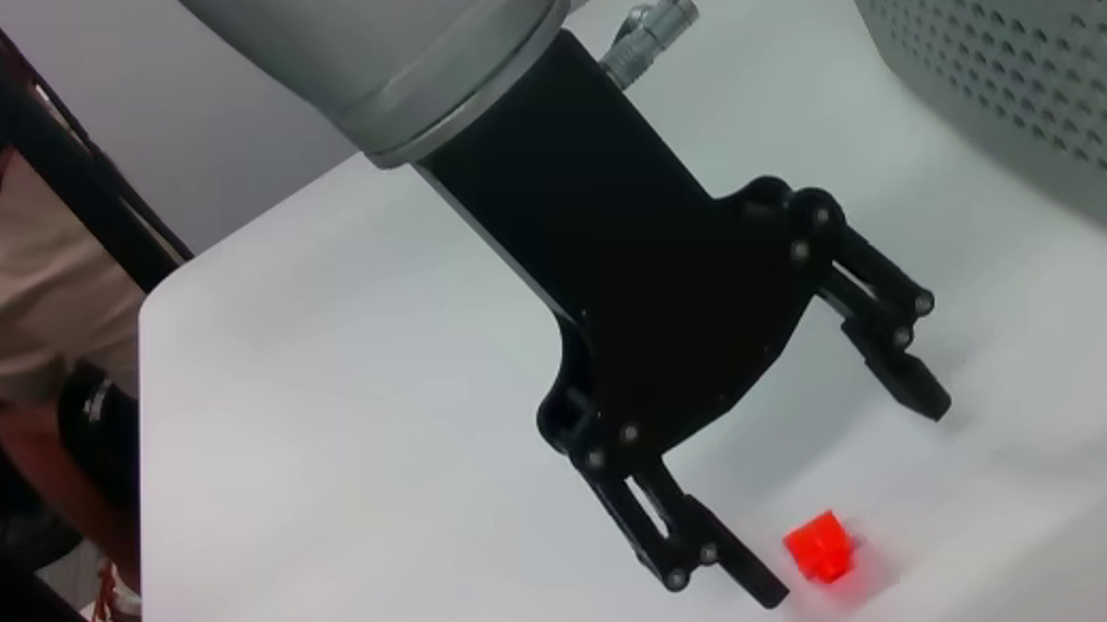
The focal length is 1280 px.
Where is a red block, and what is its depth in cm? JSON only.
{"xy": [820, 548], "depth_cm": 34.3}
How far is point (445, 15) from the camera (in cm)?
22.5
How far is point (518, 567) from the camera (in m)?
0.408
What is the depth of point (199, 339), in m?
0.649
